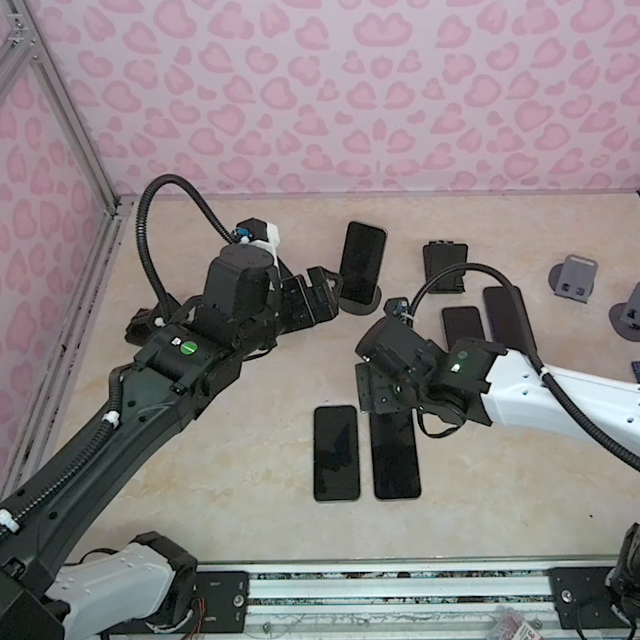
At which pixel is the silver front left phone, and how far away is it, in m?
(503, 309), 1.047 m
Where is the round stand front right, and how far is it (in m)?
(639, 319), 0.980 m
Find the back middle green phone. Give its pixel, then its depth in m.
(364, 254), 0.995 m
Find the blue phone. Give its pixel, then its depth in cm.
(460, 322), 103.2 cm
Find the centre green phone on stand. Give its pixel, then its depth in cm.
(336, 477), 84.5 cm
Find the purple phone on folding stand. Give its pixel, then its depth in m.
(399, 475), 0.845 m
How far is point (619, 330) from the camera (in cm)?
101.4
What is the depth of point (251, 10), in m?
0.95
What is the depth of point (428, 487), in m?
0.84
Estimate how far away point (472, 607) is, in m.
0.75
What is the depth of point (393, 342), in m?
0.63
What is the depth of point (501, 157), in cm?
120.2
